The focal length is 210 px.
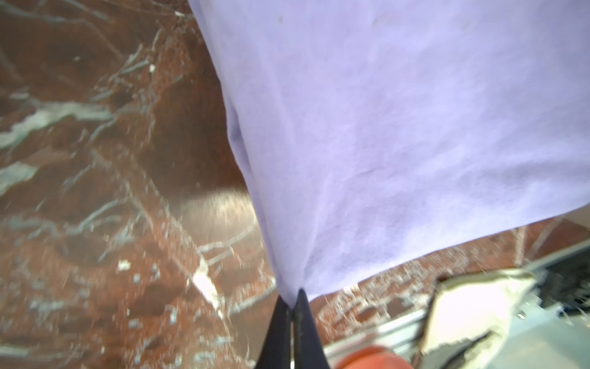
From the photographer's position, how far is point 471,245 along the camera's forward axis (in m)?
0.214

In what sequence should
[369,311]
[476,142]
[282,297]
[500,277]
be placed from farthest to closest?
[500,277]
[369,311]
[476,142]
[282,297]

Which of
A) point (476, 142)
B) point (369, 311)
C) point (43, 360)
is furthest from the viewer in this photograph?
point (369, 311)

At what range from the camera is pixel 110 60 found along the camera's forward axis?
0.093 meters

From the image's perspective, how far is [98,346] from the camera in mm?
149

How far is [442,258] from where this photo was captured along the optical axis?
0.210 meters

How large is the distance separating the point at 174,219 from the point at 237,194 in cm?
3.9

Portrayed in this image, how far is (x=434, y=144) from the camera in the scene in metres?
0.108

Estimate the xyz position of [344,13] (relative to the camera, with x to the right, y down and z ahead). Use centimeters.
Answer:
(2.1, -6.9, 9.1)

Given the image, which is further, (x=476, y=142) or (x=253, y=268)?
(x=253, y=268)

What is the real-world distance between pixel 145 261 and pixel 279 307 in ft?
0.333

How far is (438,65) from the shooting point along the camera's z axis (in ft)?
0.323

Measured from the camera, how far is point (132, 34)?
0.301ft

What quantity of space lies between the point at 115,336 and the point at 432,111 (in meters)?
0.237

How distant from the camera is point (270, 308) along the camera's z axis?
0.177 m

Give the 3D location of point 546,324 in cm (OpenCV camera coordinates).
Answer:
(37.7, 19.6, 32.8)

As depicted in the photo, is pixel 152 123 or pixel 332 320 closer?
pixel 152 123

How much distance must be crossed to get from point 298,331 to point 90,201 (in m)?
0.123

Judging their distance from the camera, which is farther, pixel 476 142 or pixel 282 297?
pixel 476 142

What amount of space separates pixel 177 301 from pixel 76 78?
0.135 m

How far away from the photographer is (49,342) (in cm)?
13.8

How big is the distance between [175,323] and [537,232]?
0.364 m

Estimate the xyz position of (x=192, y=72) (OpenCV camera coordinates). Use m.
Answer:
(-0.050, -0.051, 0.102)
